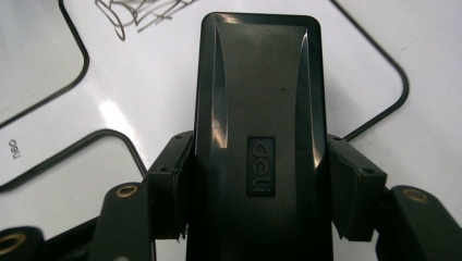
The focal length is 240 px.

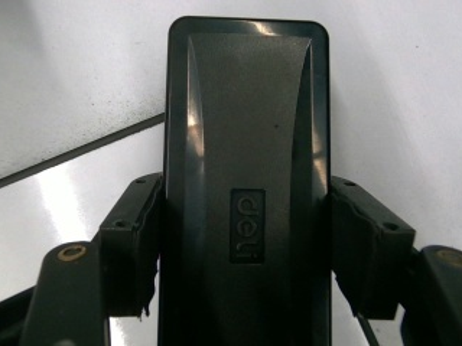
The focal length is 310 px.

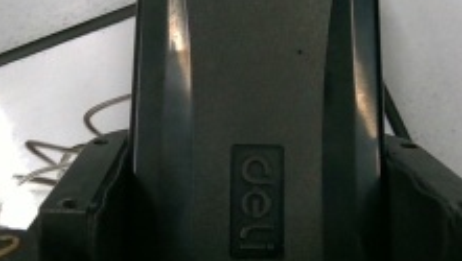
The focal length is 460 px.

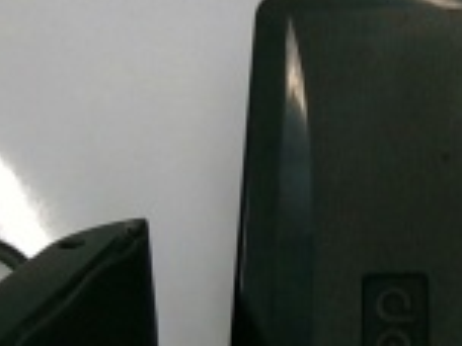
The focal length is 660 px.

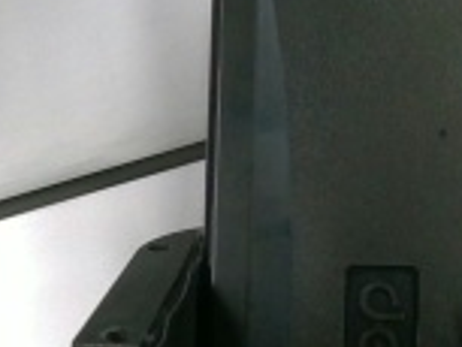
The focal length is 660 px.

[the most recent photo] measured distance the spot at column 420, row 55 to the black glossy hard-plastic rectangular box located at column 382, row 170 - 1.5 cm
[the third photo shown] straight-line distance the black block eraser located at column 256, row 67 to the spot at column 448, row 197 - 3.6 cm
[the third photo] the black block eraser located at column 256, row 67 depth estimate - 8.0 cm
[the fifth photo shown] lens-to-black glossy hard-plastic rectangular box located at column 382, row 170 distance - 7.9 cm
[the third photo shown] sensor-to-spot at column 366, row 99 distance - 8.1 cm
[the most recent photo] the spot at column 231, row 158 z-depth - 8.2 cm
